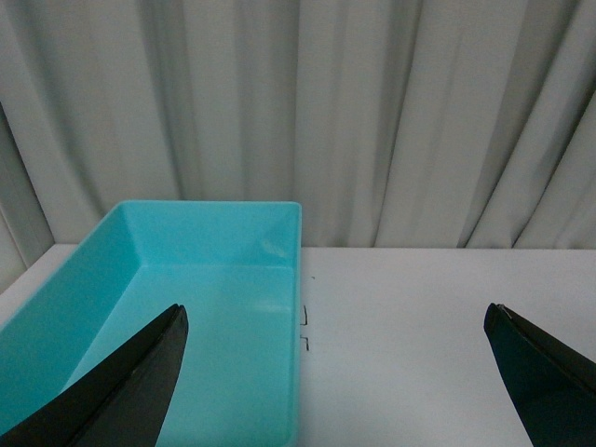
* **depth to the curtain at <372, 112>:** 45.5cm
* **lens-to-point at <175, 309> distance:** 9.4cm
* **the point at <562, 418>/the point at <214, 287> farther from lens:** the point at <214, 287>
* **3D distance between the curtain at <372, 112> and the point at <175, 309>:** 41.5cm
* **the point at <114, 60> z-depth:** 41.9cm
* **camera range to the point at <223, 325>:** 43.5cm
* **lens-to-point at <197, 32> distance:** 40.5cm
